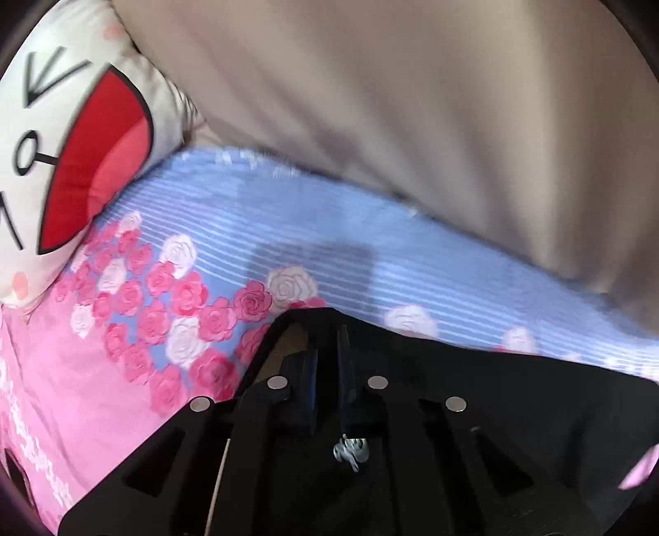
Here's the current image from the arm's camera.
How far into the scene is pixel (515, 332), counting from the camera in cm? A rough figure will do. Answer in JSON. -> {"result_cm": 16}
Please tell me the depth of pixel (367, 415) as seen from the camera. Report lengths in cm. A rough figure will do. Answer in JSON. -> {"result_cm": 7}
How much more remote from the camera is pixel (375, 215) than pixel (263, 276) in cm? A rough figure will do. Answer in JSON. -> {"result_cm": 3}
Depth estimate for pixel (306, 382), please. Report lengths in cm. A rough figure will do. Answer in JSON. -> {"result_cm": 8}
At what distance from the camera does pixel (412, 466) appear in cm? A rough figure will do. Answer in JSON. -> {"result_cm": 4}
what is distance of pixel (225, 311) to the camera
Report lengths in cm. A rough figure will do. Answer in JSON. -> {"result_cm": 16}
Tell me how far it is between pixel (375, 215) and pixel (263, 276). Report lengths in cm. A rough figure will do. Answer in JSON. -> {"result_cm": 10}
